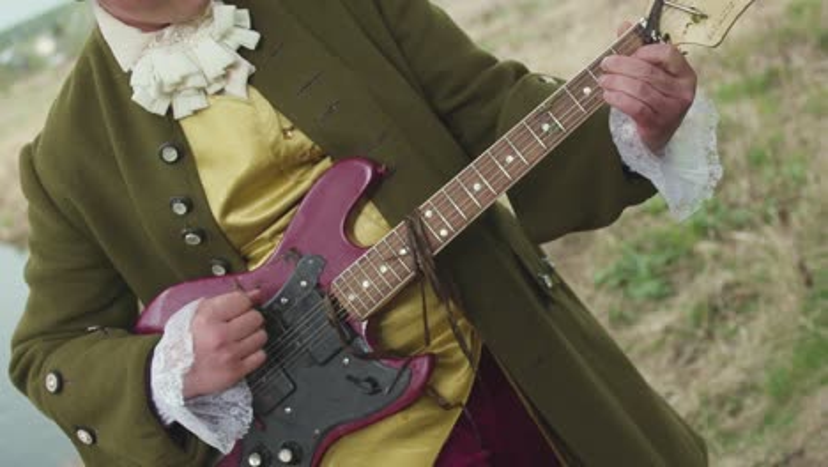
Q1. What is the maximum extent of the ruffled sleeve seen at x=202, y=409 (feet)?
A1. Somewhere around 0.5 feet.

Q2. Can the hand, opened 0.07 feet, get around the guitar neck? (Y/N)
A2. N

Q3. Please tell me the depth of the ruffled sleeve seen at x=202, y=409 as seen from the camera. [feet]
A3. Depth: 6.1 feet.

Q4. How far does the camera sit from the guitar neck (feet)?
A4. Maybe 6.0 feet.

